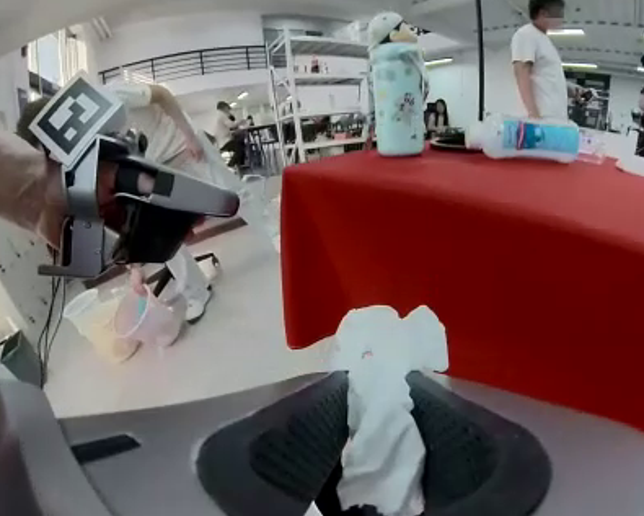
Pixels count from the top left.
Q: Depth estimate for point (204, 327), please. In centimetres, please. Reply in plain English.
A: Roughly 131.0 cm from the viewpoint.
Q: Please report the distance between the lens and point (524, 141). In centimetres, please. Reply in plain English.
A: Roughly 24.3 cm.
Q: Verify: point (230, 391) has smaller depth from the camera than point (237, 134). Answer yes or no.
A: yes
